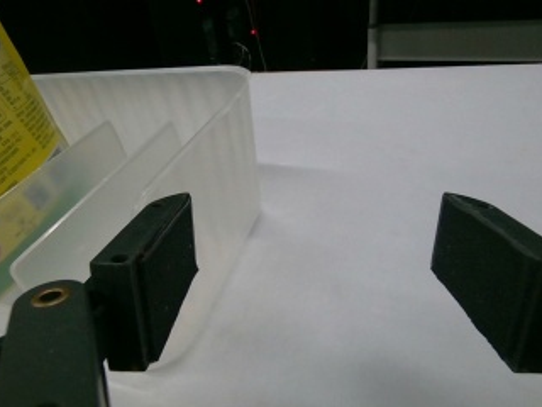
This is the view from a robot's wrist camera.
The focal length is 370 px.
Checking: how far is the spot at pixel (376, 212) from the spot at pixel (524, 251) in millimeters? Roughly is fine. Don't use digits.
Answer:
One hundred sixty-one millimetres.
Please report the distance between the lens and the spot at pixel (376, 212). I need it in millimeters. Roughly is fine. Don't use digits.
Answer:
Two hundred twenty-eight millimetres.
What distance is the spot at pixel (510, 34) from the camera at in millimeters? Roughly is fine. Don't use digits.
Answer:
One thousand three hundred fifty millimetres.
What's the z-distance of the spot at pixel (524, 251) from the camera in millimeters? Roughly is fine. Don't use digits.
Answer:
Sixty-eight millimetres.
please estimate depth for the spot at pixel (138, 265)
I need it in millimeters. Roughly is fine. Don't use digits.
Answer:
Seventy millimetres.
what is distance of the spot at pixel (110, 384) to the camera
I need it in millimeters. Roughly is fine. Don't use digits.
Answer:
One hundred sixty-nine millimetres.
